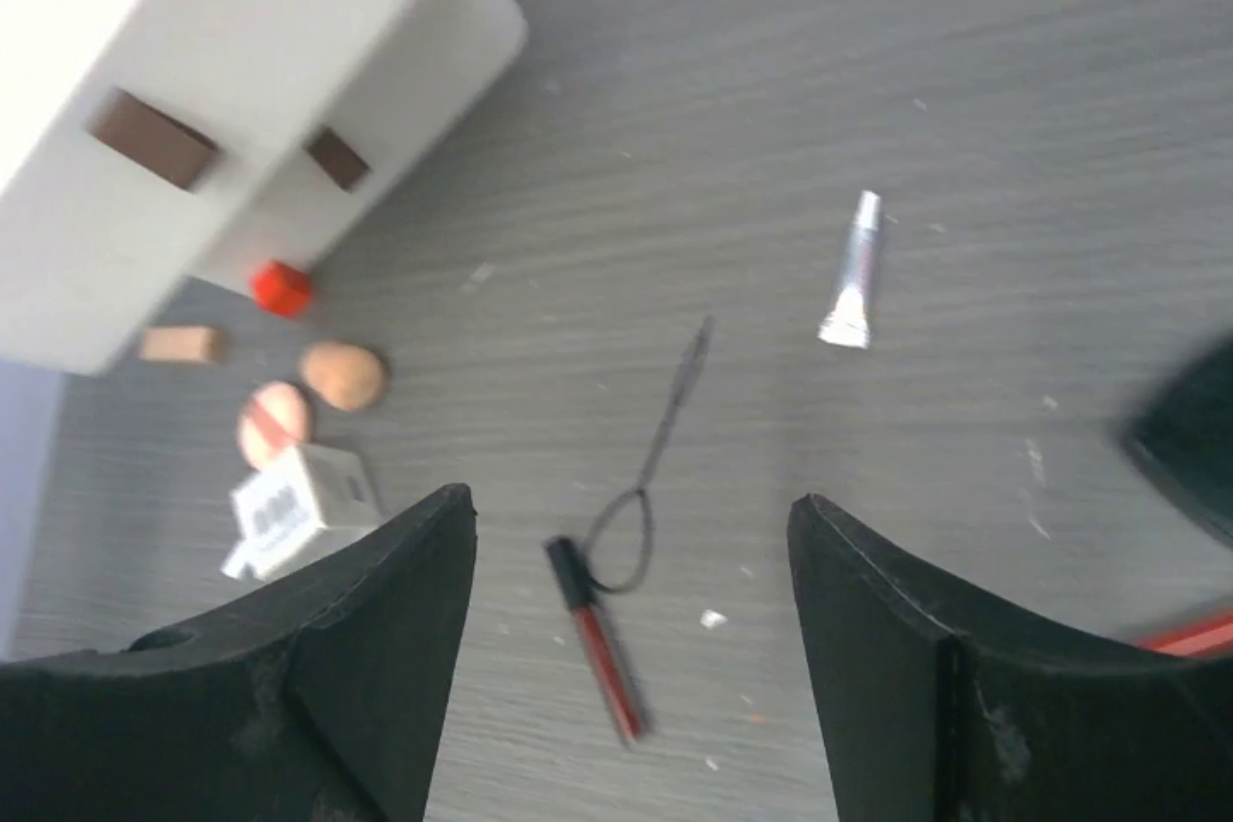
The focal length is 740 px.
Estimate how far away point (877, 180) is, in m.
0.348
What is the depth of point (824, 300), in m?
0.347
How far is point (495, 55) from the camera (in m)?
0.463
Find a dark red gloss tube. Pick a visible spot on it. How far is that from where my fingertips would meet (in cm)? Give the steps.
Where the fingertips would meet: at (628, 510), depth ≈ 14.9 cm
Dark red gloss tube: at (600, 643), depth ≈ 35.2 cm
Forward = object depth − fingertip depth = 35.2 − 14.9 = 20.3 cm
Right of the fingertips ≈ -1.8 cm
Down from the fingertips ≈ 8.8 cm
Total distance = √(forward² + right² + down²) = √(20.3² + (-1.8)² + 8.8²) = 22.2 cm
